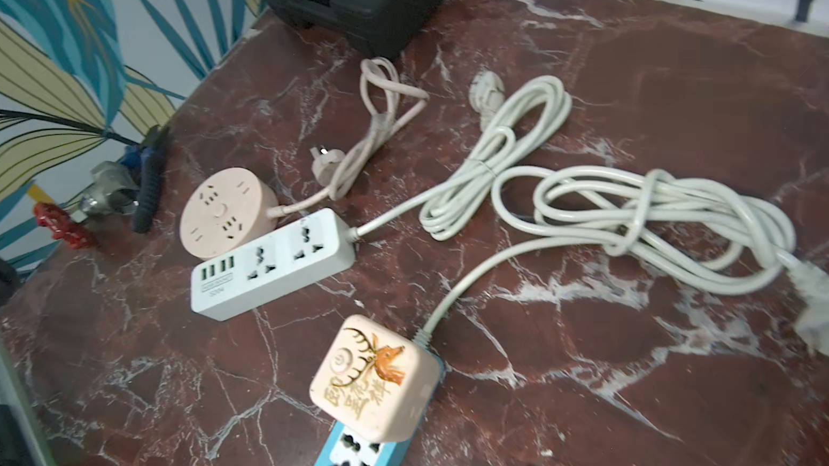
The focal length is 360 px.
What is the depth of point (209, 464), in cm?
31.9
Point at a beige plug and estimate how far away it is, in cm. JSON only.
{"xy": [377, 377], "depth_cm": 21.1}
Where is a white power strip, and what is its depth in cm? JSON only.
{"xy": [305, 252], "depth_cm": 33.0}
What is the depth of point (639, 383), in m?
0.254
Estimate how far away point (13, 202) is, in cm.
48.4
